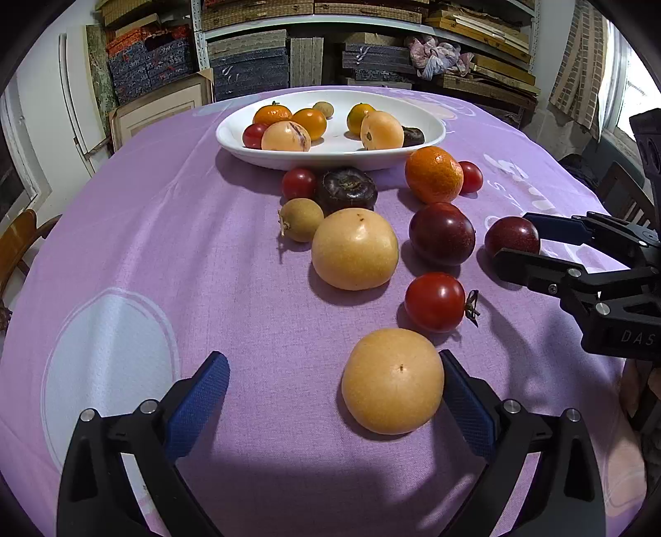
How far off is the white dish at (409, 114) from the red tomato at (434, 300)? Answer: 295 millimetres
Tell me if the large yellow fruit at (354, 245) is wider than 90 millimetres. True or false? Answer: False
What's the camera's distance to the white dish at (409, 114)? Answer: 279 millimetres
